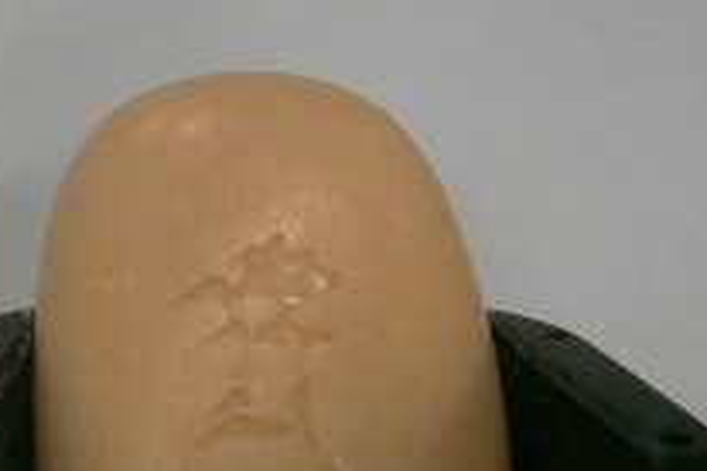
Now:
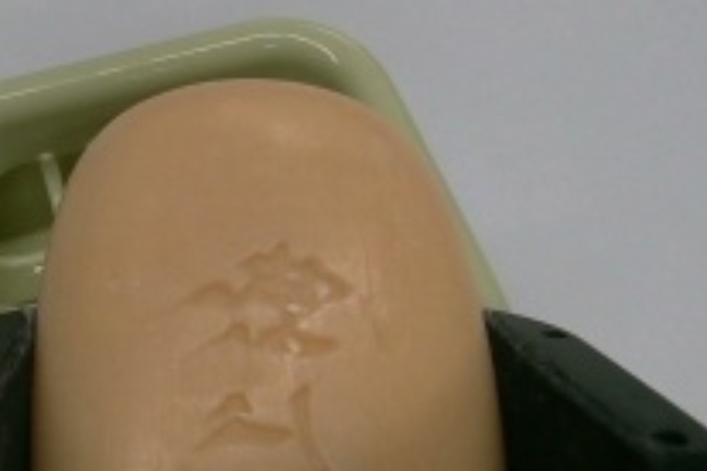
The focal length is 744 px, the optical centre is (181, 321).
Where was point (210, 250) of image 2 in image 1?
moved
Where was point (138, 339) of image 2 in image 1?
moved
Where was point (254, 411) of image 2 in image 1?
moved
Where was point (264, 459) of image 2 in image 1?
moved
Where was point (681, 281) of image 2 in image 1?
out of view
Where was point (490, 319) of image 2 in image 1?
on the gripper
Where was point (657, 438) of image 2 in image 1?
on the gripper
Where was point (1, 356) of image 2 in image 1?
on the gripper
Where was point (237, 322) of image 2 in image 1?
moved
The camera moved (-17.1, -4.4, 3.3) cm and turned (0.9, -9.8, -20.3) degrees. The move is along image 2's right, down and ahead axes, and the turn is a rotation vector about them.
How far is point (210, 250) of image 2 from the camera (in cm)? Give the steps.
Same point in image 1: it moved, so can't triangulate
Depth by eye ≈ 8.1 cm
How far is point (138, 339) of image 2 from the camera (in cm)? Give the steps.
Same point in image 1: it moved, so can't triangulate
Depth by eye ≈ 7.8 cm
